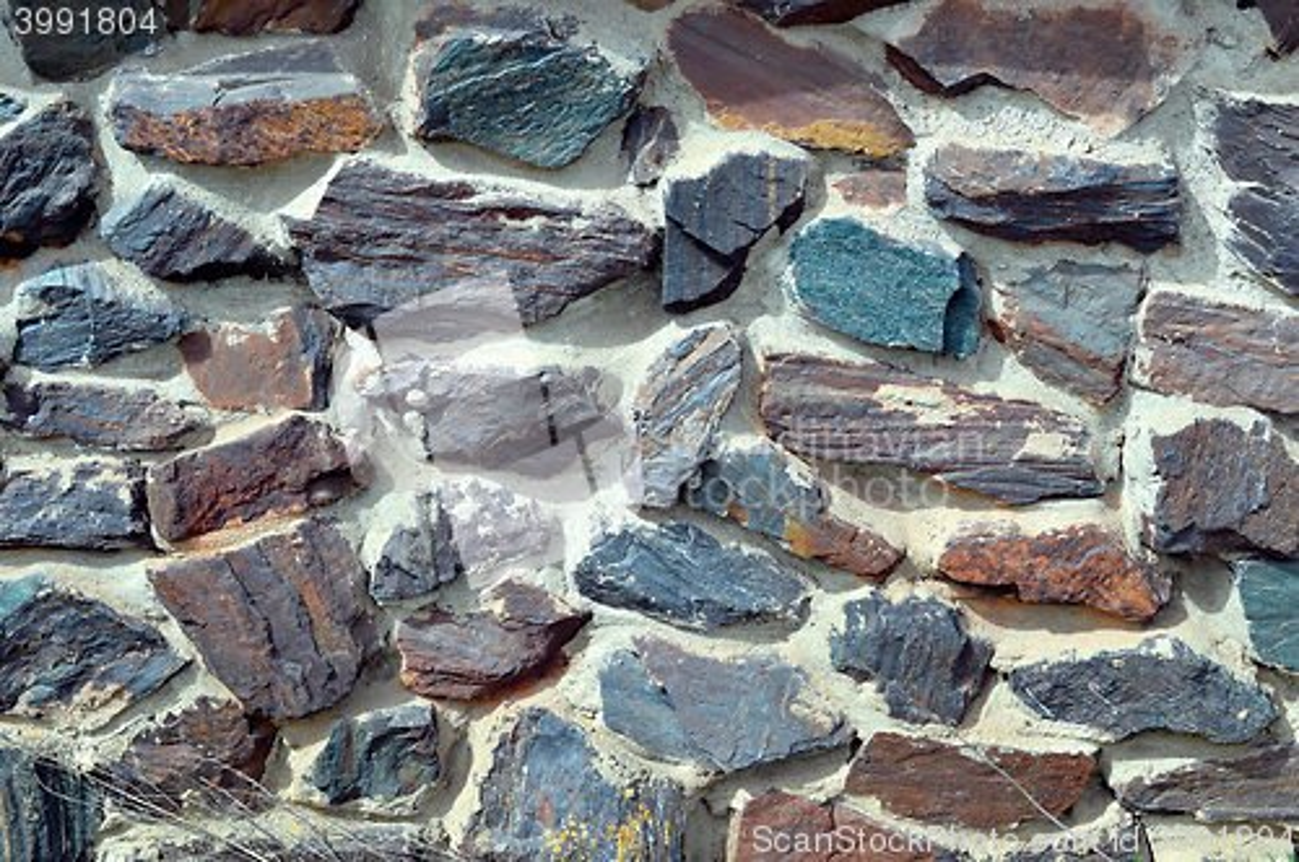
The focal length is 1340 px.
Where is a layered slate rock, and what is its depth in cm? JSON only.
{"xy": [458, 242], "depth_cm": 117.1}
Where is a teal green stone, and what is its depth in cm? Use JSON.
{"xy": [884, 289], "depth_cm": 117.9}
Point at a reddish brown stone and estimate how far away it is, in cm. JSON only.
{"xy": [967, 780], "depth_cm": 121.0}
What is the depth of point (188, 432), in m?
1.191
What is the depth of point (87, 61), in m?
1.168
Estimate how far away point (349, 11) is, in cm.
116.8
